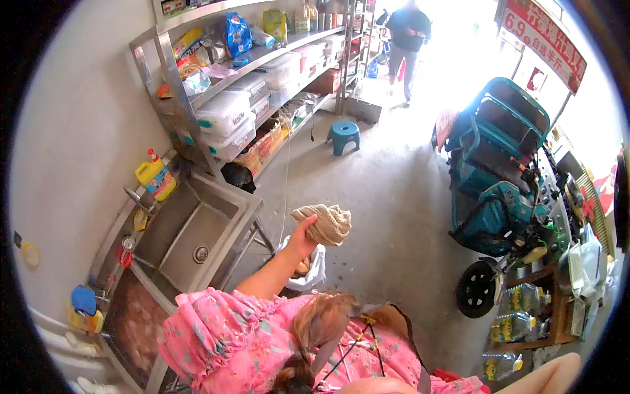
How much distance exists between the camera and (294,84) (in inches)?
41.87

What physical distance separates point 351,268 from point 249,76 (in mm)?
1350

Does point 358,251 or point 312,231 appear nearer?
point 312,231

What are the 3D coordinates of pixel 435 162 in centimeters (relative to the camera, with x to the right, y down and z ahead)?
(121.6, -40.5, 188.4)

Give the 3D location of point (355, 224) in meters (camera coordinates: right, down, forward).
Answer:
(0.270, 0.184, 1.585)

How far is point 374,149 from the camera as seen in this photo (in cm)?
199.7

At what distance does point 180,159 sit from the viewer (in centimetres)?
84.2

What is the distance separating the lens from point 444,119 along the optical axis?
1.58m

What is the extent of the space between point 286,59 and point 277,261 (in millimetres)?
987

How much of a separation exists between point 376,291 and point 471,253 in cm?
80.0

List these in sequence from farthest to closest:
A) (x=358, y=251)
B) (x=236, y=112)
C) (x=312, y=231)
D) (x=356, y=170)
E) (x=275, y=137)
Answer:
(x=356, y=170), (x=358, y=251), (x=275, y=137), (x=236, y=112), (x=312, y=231)

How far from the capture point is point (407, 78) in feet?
7.51

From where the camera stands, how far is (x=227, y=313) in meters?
0.18

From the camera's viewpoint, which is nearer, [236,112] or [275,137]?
[236,112]

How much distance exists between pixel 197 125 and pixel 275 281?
2.102 feet

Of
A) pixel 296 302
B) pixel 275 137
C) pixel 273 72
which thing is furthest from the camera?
pixel 275 137

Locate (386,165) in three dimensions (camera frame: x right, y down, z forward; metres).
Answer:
(0.624, -0.332, 1.847)

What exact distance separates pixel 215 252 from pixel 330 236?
44.7cm

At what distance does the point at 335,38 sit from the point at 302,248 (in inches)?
60.18

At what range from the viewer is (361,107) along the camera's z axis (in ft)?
6.67

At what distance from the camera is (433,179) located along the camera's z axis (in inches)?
66.68

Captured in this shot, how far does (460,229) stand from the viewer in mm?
1245
